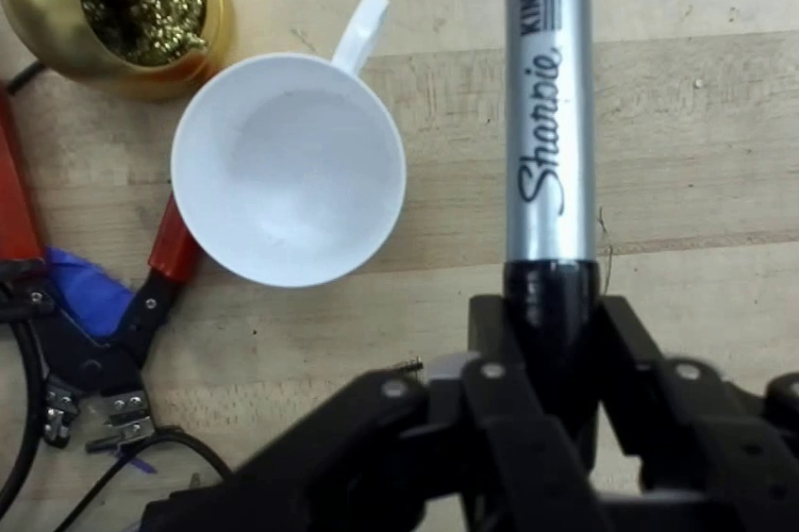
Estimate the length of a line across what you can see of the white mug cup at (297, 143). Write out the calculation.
Physical span ≈ 7.1 cm
Endpoints: (172, 157), (398, 132)
Span in pixels = √((398 - 172)² + (157 - 132)²) = 227 px
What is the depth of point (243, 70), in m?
0.216
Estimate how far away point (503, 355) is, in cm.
13.5
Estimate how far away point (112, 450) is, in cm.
31.1
